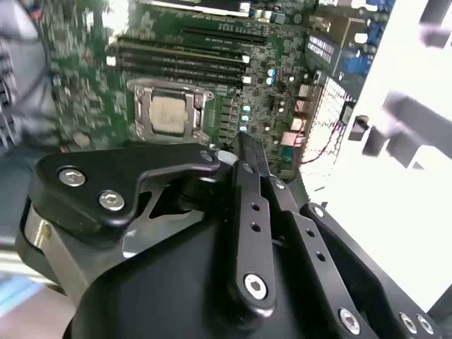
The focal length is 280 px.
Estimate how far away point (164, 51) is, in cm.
19.7
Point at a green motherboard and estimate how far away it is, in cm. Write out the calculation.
Pixel: (239, 65)
Edge pixels: (52, 73), (299, 88)
Size in pixels = sqrt((299 - 52)^2 + (88 - 73)^2) = 247 px
Real size: about 18.4 cm
Depth = focal length * real size / size in pixels = 280 * 18.4 / 247 = 20.9 cm
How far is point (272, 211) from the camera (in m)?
0.11
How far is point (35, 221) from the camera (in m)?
0.07
